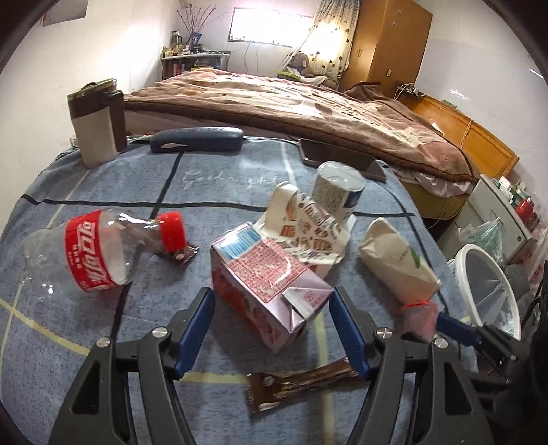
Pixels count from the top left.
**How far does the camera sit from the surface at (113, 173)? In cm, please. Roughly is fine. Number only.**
22

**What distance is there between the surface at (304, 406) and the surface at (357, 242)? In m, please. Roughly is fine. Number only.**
0.16

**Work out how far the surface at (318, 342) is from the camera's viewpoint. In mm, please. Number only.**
138

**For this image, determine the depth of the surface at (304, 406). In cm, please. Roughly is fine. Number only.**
10

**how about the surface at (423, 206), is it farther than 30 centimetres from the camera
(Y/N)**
Y

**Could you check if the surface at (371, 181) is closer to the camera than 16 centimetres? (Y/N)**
N

